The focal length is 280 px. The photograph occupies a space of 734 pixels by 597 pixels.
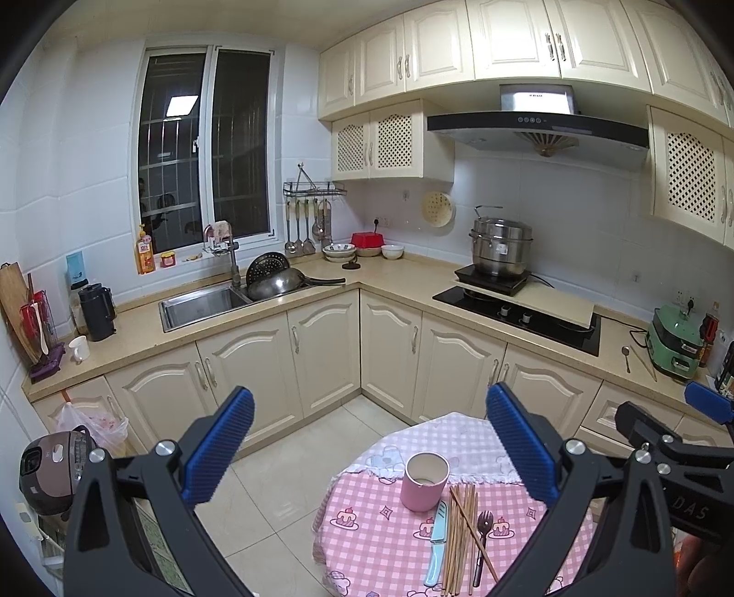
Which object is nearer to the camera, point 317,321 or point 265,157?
point 317,321

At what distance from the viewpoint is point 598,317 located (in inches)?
40.88

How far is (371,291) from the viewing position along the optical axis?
1429 millimetres

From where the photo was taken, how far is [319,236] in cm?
186.3

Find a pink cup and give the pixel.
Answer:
(425, 481)

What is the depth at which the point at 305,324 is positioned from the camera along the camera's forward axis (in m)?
1.31

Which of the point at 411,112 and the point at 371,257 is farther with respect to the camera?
the point at 371,257

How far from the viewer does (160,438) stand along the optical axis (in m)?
0.89

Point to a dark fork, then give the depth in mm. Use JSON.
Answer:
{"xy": [483, 529], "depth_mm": 380}

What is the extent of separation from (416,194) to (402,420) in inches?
55.91

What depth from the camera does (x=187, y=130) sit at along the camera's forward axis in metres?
1.14

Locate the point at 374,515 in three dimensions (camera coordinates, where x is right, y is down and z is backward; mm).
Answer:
(8, 400, -437)

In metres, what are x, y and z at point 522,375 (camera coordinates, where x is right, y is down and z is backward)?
(0.579, 0.258, -0.938)

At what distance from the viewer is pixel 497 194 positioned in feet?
4.41

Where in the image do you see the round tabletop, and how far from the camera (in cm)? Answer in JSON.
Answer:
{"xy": [367, 542], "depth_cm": 38.1}

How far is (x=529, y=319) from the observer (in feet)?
3.21

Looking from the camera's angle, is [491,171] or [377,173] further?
[377,173]

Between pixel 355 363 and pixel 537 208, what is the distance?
1.35m

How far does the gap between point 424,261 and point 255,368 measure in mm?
1222

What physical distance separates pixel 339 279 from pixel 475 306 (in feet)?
2.18

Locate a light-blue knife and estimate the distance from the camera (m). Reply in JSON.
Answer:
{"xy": [436, 544], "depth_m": 0.368}
